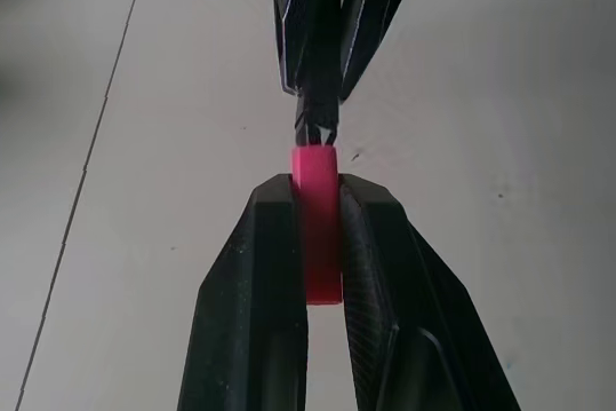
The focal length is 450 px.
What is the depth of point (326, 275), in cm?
9.0
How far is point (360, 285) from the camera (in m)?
0.074
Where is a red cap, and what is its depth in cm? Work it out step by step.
Location: (316, 220)
Edges: (312, 146), (326, 303)
Span in the image = sqrt((326 - 312)^2 + (303 - 146)^2) = 158 px
Real span: about 3.3 cm
Distance from the camera = focal length * real span / span in the image = 450 * 3.3 / 158 = 9.4 cm
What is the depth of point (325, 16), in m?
0.116
